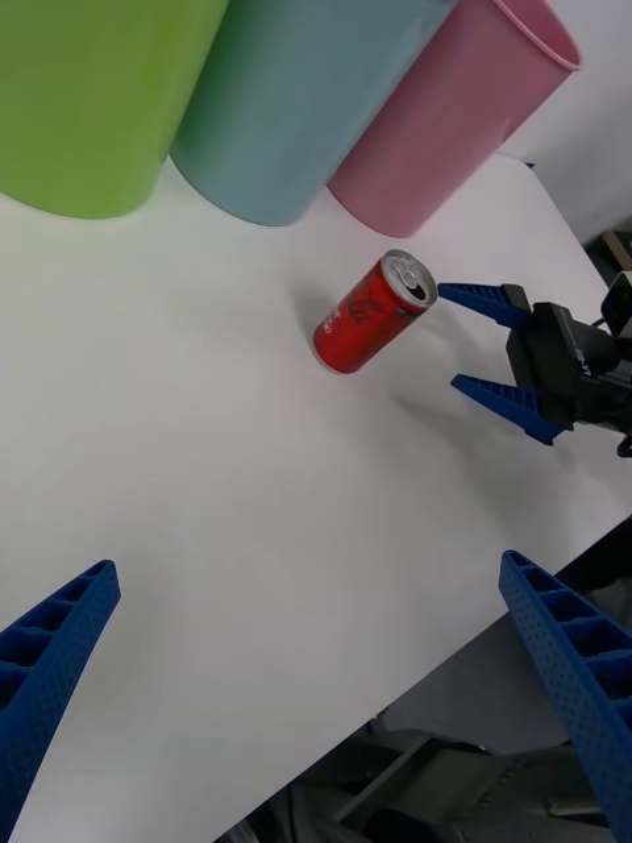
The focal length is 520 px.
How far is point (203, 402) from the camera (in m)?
0.367
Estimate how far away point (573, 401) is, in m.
0.404
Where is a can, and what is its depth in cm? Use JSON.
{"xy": [371, 314], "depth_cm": 38.7}
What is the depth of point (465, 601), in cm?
39.8
